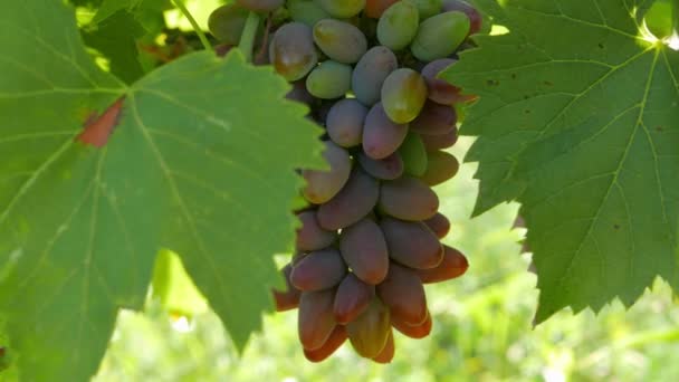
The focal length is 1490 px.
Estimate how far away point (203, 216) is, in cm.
57.1
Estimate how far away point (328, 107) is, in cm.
64.0
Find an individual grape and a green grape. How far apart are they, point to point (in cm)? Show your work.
Individual grape: at (365, 250), depth ≈ 63.2 cm
Green grape: at (293, 50), depth ≈ 62.1 cm
Offset across the image ≈ 8.9 cm
Depth offset = 63.2 - 62.1 = 1.1 cm
Straight-line distance = √(offset across the image² + depth offset²) = √(8.9² + 1.1²) = 9.0 cm
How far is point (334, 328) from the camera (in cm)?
64.5
